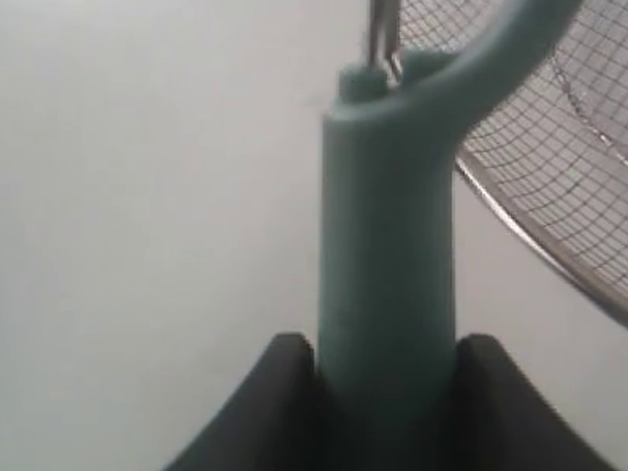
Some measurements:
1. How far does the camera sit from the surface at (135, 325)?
Approx. 13.6 in
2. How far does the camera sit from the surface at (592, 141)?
Approx. 10.9 in
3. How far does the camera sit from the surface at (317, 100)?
Approx. 13.0 in
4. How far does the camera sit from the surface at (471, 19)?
Approx. 11.8 in
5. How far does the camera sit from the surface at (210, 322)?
Approx. 13.0 in
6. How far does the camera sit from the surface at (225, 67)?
Approx. 14.0 in
